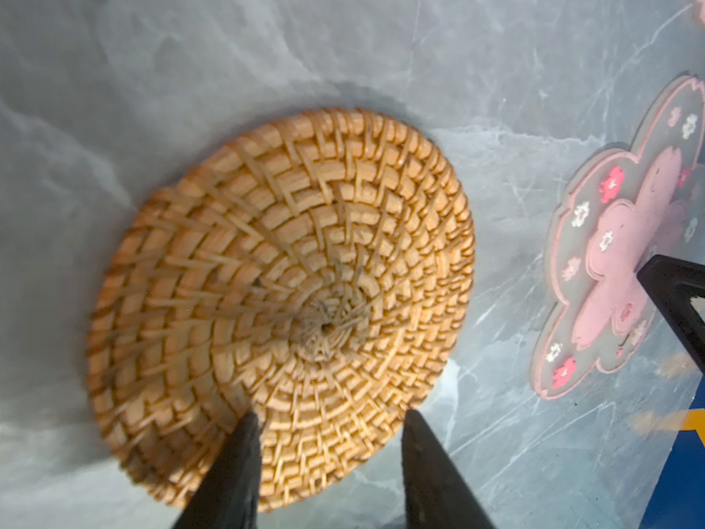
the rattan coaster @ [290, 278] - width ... 10.4 cm.
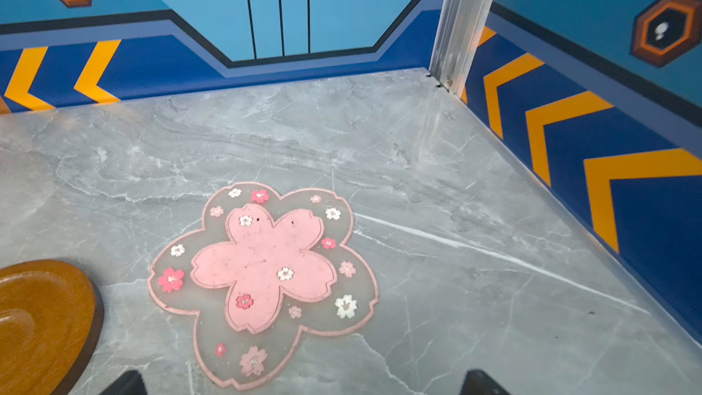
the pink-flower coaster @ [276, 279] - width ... 12.9 cm.
